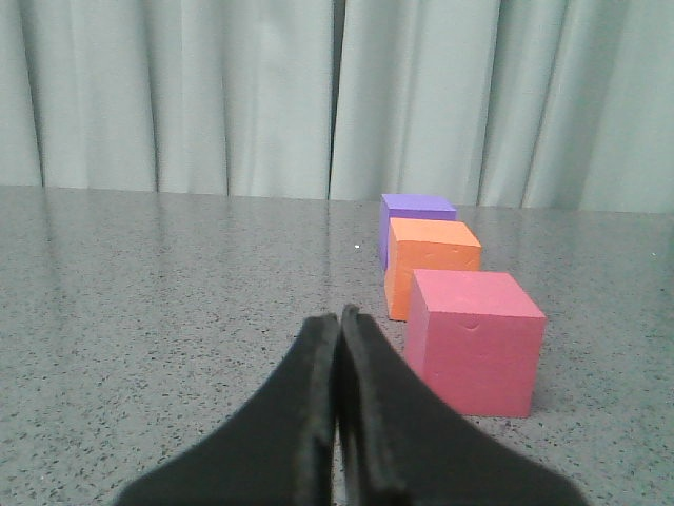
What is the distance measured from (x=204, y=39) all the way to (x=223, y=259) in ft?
1.090

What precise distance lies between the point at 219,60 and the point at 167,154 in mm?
147

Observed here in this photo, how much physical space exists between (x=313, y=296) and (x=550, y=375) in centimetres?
18.1

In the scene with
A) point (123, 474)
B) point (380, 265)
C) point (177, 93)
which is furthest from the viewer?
point (177, 93)

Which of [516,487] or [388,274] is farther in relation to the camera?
[388,274]

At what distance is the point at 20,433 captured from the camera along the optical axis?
24.9 centimetres

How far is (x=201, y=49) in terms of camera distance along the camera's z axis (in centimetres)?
66.8

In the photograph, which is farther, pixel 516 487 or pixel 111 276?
pixel 111 276

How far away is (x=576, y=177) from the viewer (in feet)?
2.433

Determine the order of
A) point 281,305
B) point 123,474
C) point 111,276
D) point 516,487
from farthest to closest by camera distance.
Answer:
point 111,276 → point 281,305 → point 123,474 → point 516,487

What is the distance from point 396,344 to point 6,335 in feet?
0.831

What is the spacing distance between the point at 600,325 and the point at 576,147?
1.334ft

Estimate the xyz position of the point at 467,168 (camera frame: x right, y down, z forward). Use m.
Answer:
(0.178, -0.085, 0.714)

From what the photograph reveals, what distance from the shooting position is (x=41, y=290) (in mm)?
404

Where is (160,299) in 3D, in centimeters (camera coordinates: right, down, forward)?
(-13.6, 5.4, 39.7)

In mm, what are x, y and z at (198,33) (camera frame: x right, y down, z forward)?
(-177, -250, 661)

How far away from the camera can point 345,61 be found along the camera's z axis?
67.5cm

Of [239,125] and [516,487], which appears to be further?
[239,125]

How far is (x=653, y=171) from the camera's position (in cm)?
74.0

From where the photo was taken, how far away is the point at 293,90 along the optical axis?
0.691 m

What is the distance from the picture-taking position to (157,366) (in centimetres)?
31.0

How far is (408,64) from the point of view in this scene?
68.7cm

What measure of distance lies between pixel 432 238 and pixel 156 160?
48.5 cm
